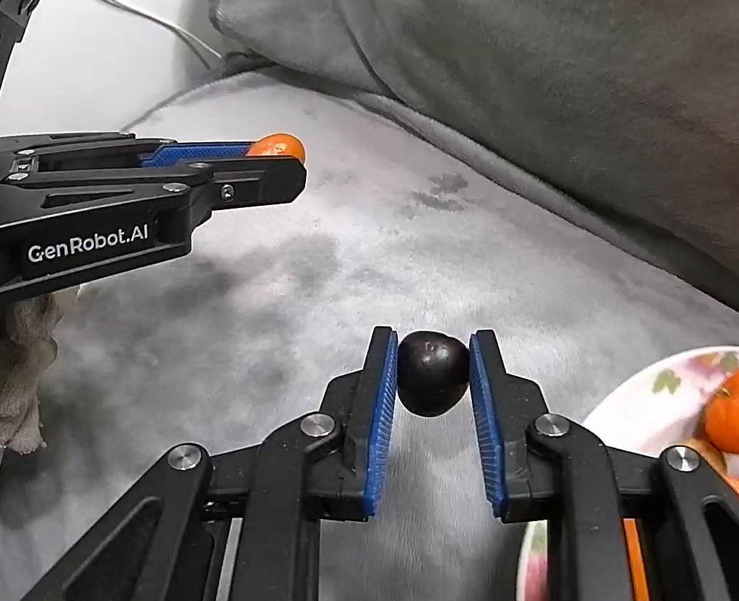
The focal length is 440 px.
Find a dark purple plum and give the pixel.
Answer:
(433, 372)

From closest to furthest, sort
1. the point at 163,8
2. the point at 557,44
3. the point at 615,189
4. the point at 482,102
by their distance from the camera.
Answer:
the point at 557,44 → the point at 615,189 → the point at 482,102 → the point at 163,8

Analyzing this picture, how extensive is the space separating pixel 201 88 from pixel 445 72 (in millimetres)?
241

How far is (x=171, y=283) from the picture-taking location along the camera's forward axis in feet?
0.772

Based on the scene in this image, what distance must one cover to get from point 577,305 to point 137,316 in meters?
0.237

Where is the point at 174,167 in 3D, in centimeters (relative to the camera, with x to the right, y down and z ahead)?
(-6.2, -3.9, 12.2)

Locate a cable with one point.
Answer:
(143, 12)

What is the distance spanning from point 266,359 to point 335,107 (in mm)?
207

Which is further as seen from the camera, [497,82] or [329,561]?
[497,82]

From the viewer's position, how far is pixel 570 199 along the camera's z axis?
232mm

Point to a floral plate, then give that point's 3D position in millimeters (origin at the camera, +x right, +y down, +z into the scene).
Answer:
(652, 401), at (109, 45, 144)

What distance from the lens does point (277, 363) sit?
20.4 centimetres

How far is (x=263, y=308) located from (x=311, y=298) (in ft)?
0.086

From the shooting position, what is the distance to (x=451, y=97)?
0.824 feet

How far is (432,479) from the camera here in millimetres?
167

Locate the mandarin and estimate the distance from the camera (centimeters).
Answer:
(279,146), 16.4 centimeters

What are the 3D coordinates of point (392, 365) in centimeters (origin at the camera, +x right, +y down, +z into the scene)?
(0.6, 1.7, 11.0)

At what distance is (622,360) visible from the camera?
17.8 centimetres

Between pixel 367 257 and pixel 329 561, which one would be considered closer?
pixel 329 561

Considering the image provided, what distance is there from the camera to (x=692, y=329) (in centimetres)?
17.8

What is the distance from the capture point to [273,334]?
212mm
